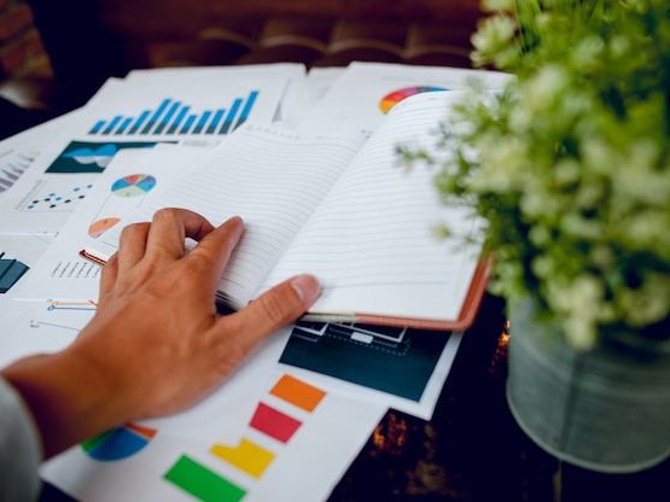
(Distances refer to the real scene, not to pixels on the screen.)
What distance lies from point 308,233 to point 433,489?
0.92 feet

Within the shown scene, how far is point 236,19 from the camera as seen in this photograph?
5.08 ft

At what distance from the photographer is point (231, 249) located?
644 mm

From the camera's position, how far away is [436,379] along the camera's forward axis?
535 millimetres

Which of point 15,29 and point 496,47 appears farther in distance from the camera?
point 15,29

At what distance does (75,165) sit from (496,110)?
738 mm

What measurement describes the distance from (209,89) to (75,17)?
3.13 feet

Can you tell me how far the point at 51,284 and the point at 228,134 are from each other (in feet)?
1.18

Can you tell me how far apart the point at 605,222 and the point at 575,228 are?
0.02 metres

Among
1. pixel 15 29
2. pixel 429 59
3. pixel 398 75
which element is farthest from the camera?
pixel 15 29

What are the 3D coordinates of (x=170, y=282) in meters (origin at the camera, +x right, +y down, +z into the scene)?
(-0.16, 0.03, 0.57)

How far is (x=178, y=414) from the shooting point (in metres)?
0.52

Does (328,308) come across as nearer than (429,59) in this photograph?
Yes

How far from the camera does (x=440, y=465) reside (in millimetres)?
493

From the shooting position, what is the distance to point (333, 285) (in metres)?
0.56

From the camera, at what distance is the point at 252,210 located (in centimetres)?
72

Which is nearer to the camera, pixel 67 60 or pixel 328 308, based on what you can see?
pixel 328 308

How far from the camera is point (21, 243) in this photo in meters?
0.78

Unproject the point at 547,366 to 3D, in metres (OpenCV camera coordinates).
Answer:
(0.15, 0.08, 0.42)

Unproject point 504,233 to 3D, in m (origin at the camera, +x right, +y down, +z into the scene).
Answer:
(0.11, -0.01, 0.37)

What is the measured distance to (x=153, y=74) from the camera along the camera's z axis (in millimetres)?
1204

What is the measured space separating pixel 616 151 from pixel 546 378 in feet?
0.67

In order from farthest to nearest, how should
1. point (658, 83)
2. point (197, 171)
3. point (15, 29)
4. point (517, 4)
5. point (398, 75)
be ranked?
1. point (15, 29)
2. point (398, 75)
3. point (197, 171)
4. point (517, 4)
5. point (658, 83)
